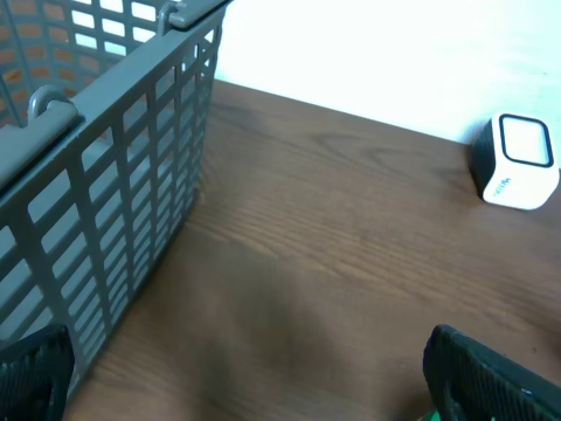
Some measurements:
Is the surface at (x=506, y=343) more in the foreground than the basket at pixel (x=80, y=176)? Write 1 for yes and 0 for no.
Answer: 0
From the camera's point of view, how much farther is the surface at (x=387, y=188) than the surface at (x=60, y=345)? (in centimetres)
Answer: ~46.2 centimetres
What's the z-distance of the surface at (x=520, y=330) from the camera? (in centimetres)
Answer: ~43.6 centimetres
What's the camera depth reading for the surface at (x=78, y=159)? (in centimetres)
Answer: ~16.2 centimetres
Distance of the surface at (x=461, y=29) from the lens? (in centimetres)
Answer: ~55.1 centimetres
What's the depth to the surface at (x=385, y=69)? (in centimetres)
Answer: ~60.9 centimetres
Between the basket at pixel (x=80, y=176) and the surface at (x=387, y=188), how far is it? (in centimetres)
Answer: ~45.5 centimetres
